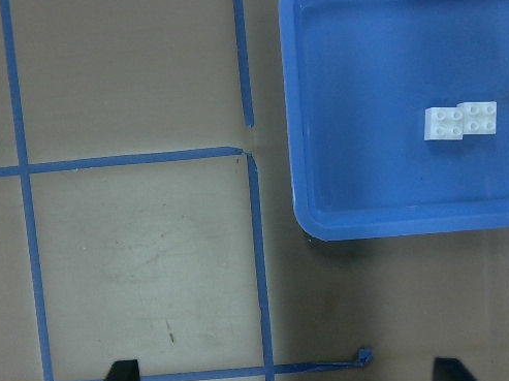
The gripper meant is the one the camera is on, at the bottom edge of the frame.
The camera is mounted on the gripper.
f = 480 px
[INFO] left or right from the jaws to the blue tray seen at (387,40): Right
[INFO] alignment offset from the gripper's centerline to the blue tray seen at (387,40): 0.128 m right and 0.177 m up
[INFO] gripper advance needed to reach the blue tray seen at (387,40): 0.352 m
